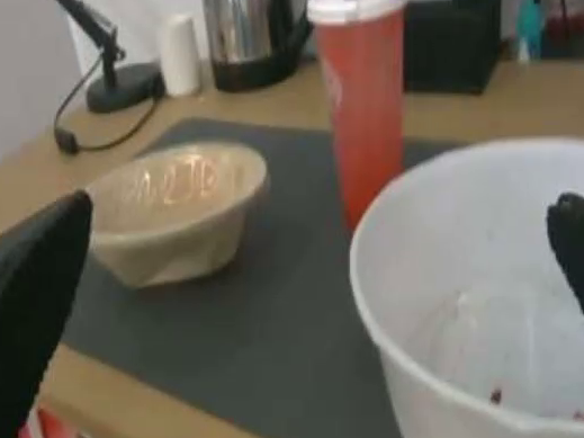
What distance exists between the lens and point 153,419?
1.350 feet

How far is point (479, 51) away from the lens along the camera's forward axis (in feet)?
2.427

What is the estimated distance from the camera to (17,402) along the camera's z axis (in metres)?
0.091

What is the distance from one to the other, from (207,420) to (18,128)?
45.28 inches

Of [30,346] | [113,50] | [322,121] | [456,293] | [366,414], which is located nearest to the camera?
[30,346]

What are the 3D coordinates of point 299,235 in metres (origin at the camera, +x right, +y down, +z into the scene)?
(0.008, 0.013, 0.569)

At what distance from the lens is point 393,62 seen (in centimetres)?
47.2

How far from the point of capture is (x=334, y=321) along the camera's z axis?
463 millimetres

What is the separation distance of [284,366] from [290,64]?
587 millimetres

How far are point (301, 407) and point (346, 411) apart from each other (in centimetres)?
3.3

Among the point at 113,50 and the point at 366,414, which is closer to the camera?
the point at 366,414

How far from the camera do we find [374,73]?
0.467 metres

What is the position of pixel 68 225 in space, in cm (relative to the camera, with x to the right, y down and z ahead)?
(-4.5, 0.1, 10.9)

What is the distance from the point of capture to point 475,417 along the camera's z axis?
10.16 inches

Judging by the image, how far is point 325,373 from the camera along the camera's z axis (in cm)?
42.1

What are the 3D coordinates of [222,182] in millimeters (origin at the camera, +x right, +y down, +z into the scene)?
(-74, -29, 578)

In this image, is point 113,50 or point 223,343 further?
point 113,50

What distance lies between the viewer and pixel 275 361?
0.440 m

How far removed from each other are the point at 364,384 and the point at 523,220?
0.530 feet

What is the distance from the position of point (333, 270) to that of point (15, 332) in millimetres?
436

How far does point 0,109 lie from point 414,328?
1.213m

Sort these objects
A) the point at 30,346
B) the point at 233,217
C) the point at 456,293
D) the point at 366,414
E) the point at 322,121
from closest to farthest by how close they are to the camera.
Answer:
the point at 30,346 < the point at 366,414 < the point at 456,293 < the point at 233,217 < the point at 322,121

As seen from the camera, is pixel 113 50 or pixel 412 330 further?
pixel 113 50
